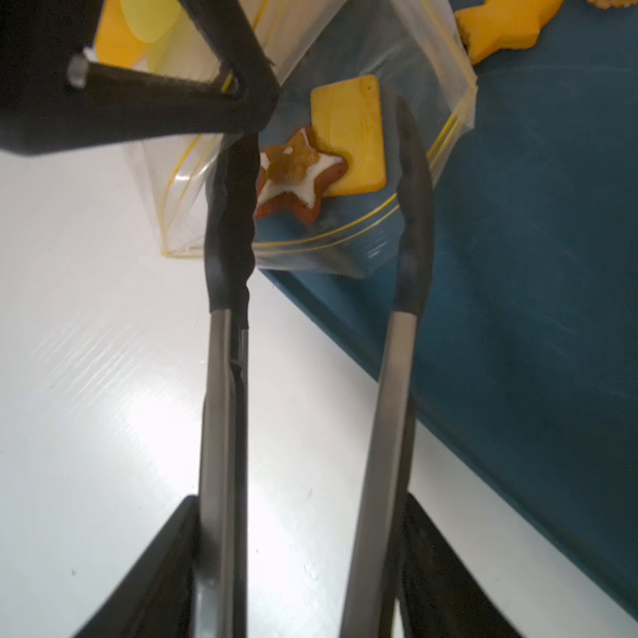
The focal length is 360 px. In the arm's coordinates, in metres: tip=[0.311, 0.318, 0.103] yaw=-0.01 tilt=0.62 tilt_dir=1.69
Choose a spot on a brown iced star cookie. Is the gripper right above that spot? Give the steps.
Brown iced star cookie: at (295, 174)
Spot straight below the gripper: (308, 446)
Gap right in the image ~ -0.006 m
Gap up in the image ~ 0.127 m
Image right, in the arm's axes = (cos(yaw), sin(yaw)) = (cos(-0.01), sin(-0.01)) = (1.000, -0.010)
Image up, in the arm's axes = (-sin(yaw), cos(yaw)) = (0.010, 1.000)
Move = gap right * image right + gap up * image up = -0.006 * (1.000, -0.010) + 0.127 * (0.010, 1.000) = (-0.005, 0.127) m
Target = tip + move = (0.311, 0.318) + (-0.005, 0.127) = (0.306, 0.445) m
Length of the move = sqrt((-0.005)**2 + 0.127**2) = 0.127 m
Lined up (within 0.02 m)? 0.127 >= 0.02, so no
